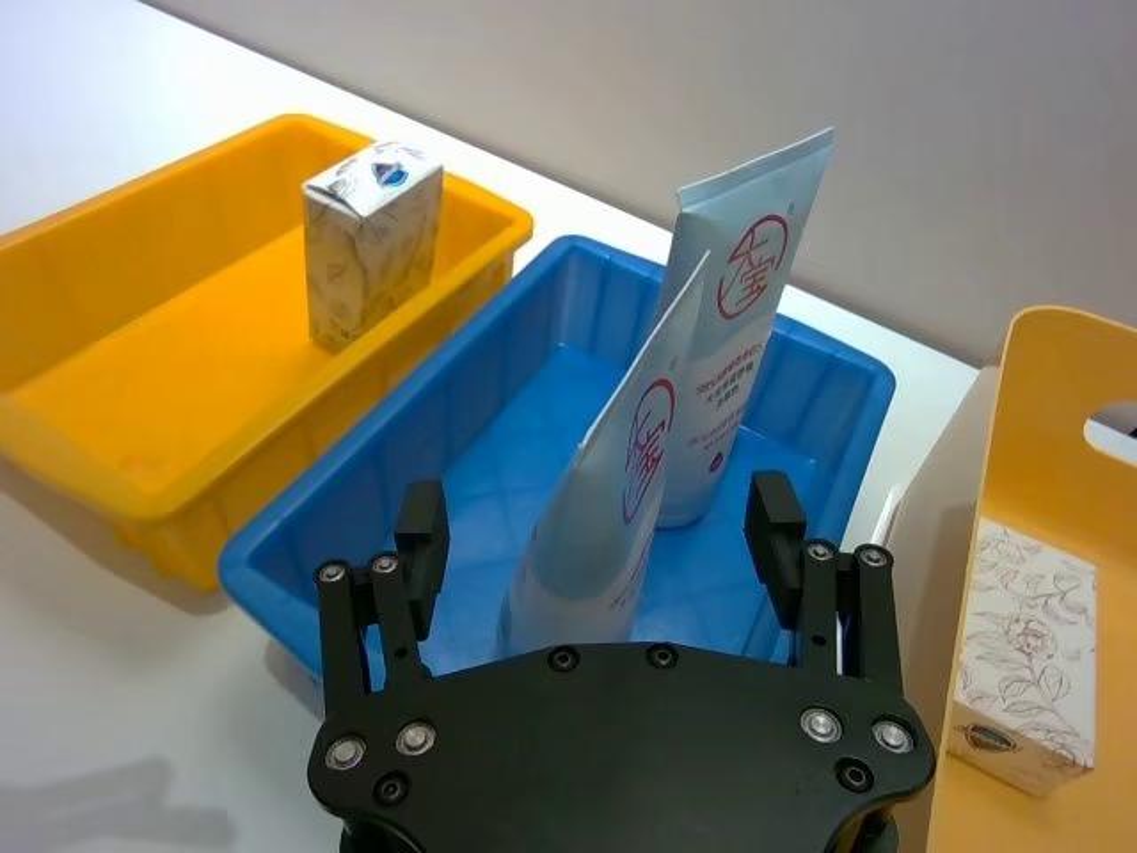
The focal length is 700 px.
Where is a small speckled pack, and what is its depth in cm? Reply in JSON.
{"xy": [368, 242], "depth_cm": 30.3}
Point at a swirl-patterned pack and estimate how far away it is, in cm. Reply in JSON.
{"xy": [1024, 645], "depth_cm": 27.3}
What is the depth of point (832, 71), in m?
0.383
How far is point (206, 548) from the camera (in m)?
0.260
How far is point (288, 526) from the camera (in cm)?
24.0
